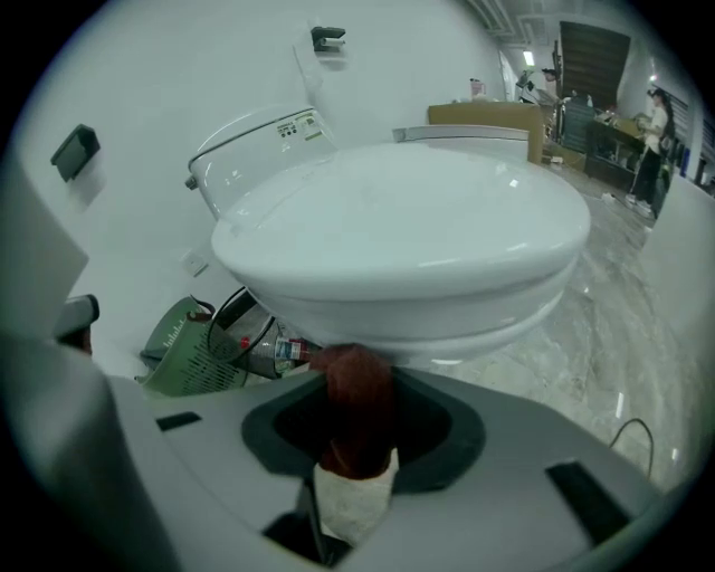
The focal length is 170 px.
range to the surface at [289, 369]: 18 inches.
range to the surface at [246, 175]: 12 inches.
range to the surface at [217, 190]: 11 inches.
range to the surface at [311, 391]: 3 inches.
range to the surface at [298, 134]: 14 inches.
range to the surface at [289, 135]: 13 inches.
